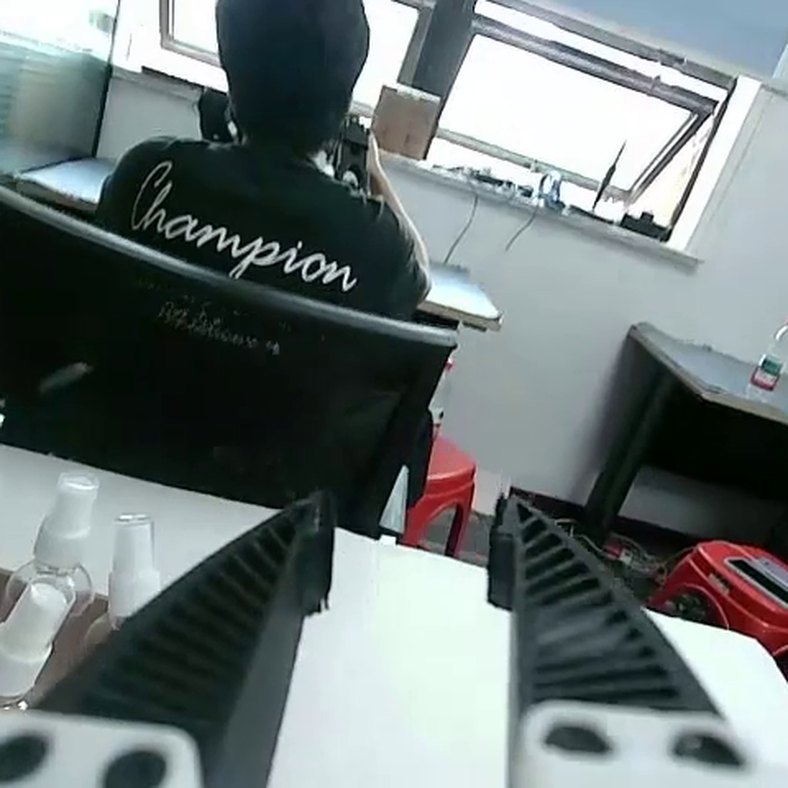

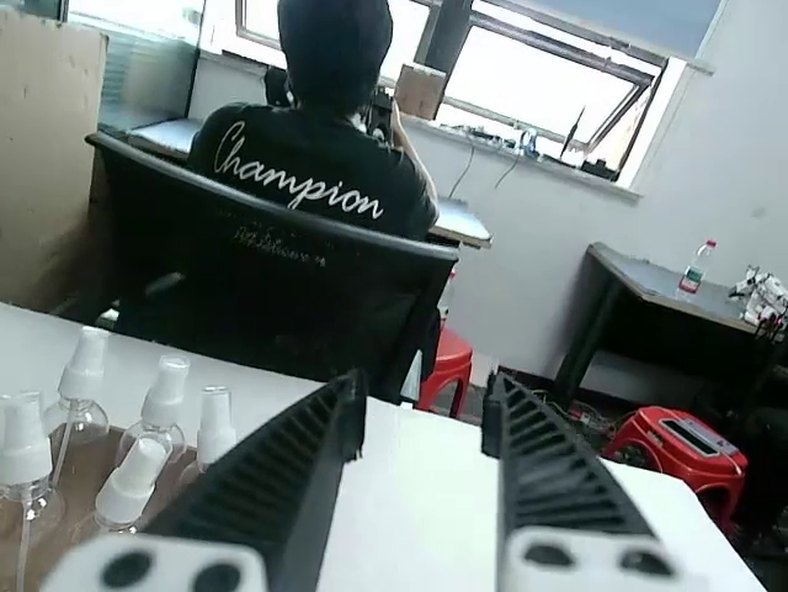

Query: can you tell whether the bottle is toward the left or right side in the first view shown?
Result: left
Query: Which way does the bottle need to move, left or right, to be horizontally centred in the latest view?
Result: right
